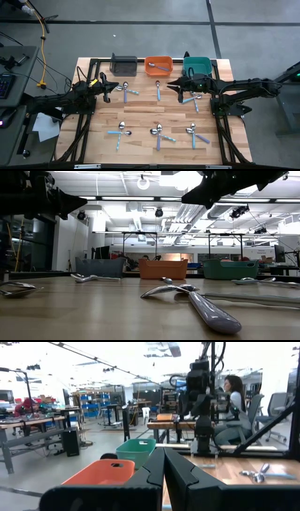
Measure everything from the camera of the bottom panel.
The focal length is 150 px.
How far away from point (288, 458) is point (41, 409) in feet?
13.837

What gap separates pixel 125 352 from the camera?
4.564 m

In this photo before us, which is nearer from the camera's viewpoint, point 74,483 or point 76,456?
point 74,483

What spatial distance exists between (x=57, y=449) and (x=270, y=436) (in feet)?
17.333

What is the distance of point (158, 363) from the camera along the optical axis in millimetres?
4917

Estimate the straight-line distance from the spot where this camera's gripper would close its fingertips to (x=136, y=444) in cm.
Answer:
68.2

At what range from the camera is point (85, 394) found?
5.206 meters

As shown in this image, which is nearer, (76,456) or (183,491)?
(183,491)

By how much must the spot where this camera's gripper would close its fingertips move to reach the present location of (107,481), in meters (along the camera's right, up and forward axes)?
(-0.158, -0.164, 0.406)

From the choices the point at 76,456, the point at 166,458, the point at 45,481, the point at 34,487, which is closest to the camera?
the point at 166,458

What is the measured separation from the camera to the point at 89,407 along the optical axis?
5.490m

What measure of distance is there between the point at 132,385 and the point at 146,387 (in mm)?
520

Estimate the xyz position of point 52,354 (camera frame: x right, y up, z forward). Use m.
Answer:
(-2.817, 2.104, 4.308)

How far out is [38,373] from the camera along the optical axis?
14.131 ft

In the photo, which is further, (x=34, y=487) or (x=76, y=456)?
(x=76, y=456)

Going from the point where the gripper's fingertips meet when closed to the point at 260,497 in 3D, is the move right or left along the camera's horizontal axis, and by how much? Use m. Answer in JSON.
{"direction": "right", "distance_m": 0.016}

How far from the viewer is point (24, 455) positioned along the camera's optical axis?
11.195 ft

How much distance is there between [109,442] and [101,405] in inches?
81.07

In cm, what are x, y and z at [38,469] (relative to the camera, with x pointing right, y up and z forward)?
(-202.5, -75.3, 269.8)

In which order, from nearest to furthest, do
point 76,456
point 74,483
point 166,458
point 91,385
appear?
point 166,458, point 74,483, point 76,456, point 91,385

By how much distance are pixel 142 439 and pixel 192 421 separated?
3.404ft

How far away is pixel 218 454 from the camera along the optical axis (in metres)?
0.697

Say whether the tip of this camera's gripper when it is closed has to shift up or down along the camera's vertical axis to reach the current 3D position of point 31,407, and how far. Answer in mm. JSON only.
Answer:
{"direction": "up", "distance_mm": 471}

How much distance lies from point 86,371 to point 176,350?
9.987 feet

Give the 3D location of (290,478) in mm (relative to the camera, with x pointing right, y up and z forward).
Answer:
(453, -165, 488)

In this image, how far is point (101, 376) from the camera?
5181 mm

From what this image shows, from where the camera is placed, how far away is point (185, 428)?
167.2 centimetres
